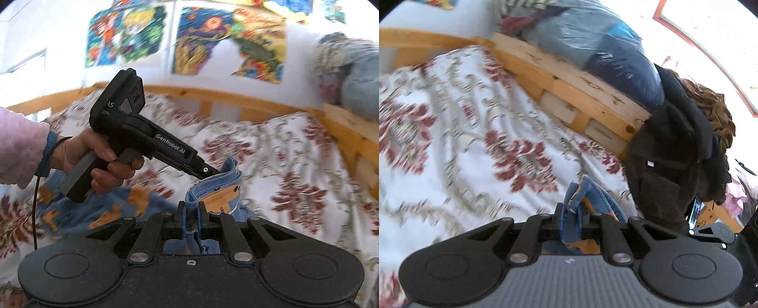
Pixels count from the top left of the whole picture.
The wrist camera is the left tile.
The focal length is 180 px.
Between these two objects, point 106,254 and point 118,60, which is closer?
point 106,254

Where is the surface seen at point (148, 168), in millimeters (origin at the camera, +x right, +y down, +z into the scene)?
(-117, 15, 466)

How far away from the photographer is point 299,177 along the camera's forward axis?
410mm

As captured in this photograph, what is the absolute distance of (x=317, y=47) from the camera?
0.524 meters

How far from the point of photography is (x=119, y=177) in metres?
0.189

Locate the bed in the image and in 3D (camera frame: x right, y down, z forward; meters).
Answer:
[296,154], at (0.315, -0.027, 0.468)

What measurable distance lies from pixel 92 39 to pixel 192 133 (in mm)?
857

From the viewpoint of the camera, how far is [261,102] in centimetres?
70.2

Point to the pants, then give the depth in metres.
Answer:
[99,209], 0.303 metres

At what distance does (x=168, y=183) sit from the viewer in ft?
1.426

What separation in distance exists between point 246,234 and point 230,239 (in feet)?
0.059

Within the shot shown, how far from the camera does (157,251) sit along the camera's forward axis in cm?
6.1

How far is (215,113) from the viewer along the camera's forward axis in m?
0.766

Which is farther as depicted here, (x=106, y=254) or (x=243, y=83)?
(x=243, y=83)

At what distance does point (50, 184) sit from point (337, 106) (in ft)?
3.290

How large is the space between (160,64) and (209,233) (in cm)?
86.2

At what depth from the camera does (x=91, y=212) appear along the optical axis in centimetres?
29.2

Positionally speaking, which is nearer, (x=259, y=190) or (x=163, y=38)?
(x=259, y=190)

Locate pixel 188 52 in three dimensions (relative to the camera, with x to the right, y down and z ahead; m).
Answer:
(-0.014, -0.518, 0.717)
